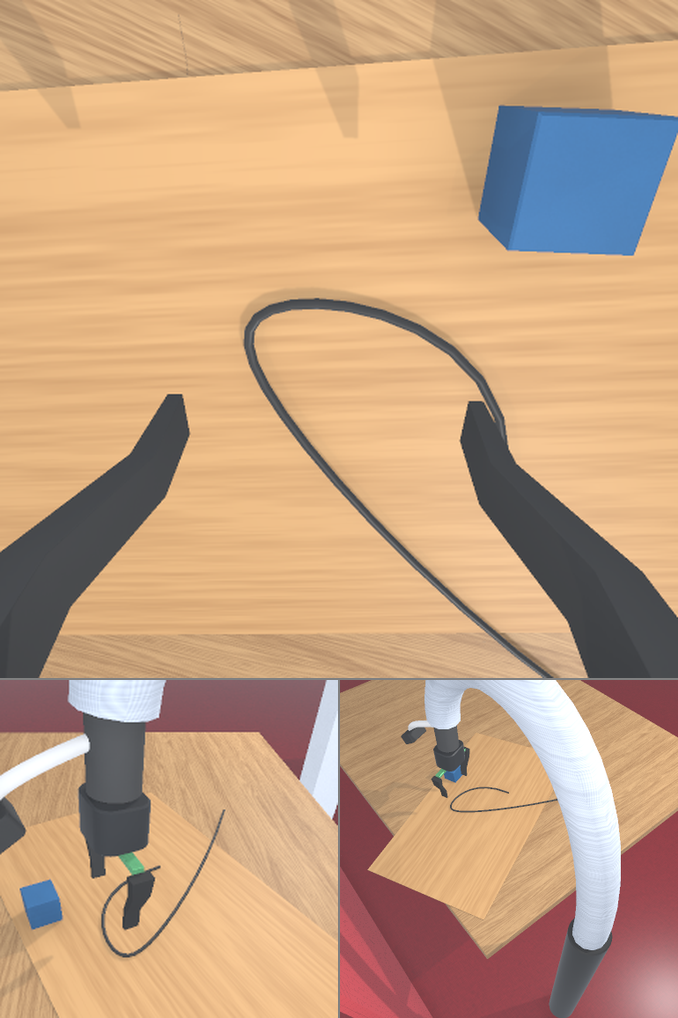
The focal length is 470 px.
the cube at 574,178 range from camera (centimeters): 13.0
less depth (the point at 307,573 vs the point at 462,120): point at 462,120
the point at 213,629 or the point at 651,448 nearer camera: point at 651,448
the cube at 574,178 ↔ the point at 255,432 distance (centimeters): 16.5
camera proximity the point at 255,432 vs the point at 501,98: point at 501,98
